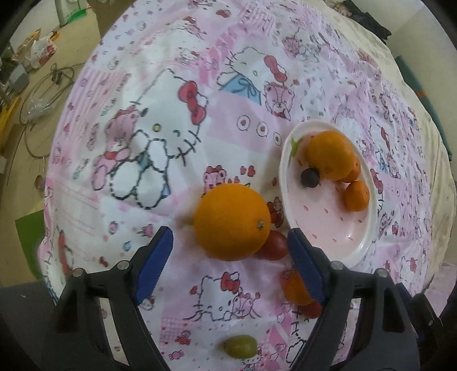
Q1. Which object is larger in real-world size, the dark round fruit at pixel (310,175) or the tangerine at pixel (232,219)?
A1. the tangerine

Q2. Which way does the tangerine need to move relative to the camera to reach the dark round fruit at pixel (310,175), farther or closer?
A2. farther

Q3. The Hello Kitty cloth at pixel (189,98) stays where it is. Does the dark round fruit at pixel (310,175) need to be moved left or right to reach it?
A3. left

